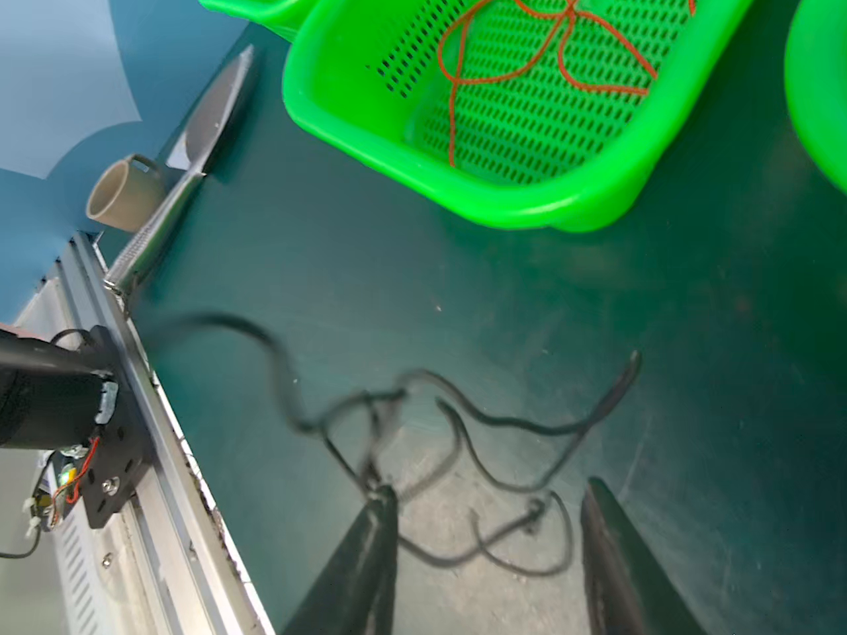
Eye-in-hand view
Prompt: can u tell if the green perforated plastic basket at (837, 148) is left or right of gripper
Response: right

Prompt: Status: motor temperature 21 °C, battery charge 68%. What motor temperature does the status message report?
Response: The motor temperature is reported as 21 °C.

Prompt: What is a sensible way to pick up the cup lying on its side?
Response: Grip it gently by the rim or handle.

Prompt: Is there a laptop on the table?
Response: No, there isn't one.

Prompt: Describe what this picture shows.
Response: A gripper's two dark fingers are over a dark green table with a tangled dark cord, bright green plastic baskets, one holding orange cord, and a cup and a metal utensil off to the side.

